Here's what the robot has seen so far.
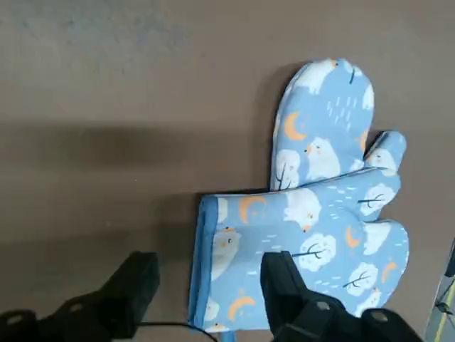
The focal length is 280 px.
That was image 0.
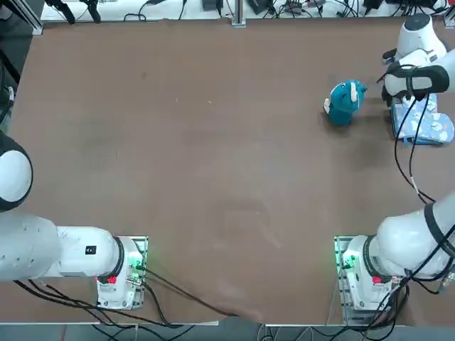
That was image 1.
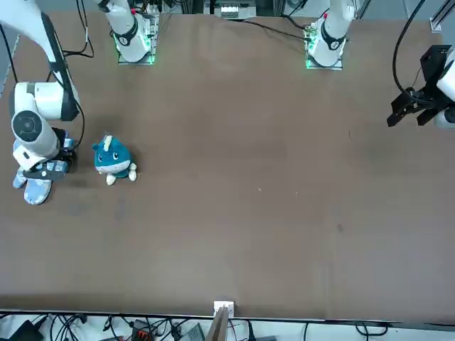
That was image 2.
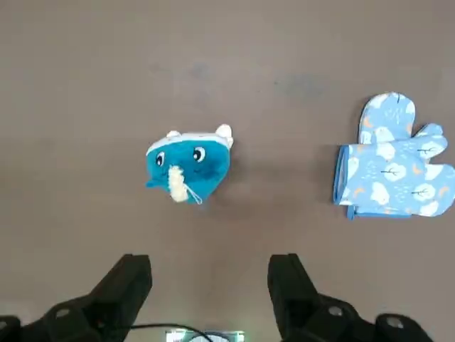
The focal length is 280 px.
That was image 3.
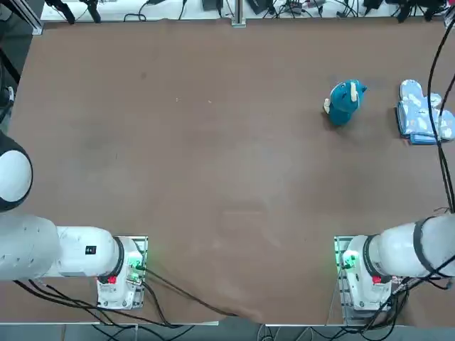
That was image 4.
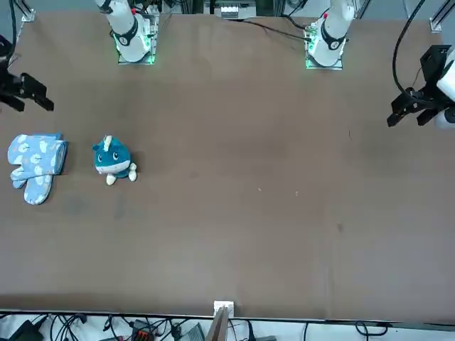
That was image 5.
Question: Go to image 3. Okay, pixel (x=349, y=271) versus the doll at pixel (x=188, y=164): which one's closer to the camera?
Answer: It's the doll at pixel (x=188, y=164).

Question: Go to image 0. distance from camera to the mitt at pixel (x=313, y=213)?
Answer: Around 23.7 cm.

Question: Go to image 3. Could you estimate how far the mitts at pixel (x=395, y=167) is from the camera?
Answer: 55.8 cm, roughly.

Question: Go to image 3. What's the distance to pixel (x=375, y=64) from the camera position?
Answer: Depth: 54.6 cm.

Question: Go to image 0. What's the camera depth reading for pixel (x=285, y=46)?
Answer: I'd estimate 22.6 cm.

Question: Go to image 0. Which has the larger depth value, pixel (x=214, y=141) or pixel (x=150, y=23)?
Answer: Pixel (x=214, y=141) is further.

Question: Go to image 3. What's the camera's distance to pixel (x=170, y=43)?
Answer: I'd estimate 54.1 cm.

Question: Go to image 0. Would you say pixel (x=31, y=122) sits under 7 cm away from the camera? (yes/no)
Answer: No

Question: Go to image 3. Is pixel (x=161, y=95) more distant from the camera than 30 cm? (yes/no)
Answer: Yes

